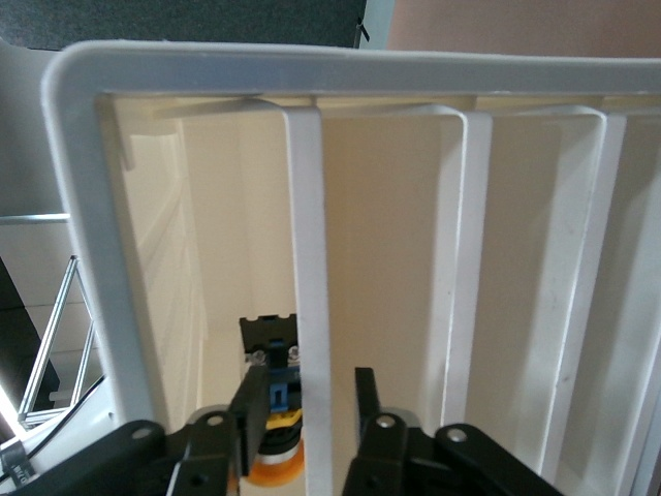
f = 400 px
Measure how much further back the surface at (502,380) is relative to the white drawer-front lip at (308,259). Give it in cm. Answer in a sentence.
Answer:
Subtracting the depth of the white drawer-front lip at (308,259) from that of the surface at (502,380) gives 8.9 centimeters.
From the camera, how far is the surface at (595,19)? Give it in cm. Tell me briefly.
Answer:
The depth of the surface at (595,19) is 27.0 centimeters.
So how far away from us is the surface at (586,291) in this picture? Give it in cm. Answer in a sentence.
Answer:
Relative to the camera, the surface at (586,291) sits at a depth of 19.0 centimeters.
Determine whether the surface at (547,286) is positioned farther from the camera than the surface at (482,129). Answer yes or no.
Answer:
yes
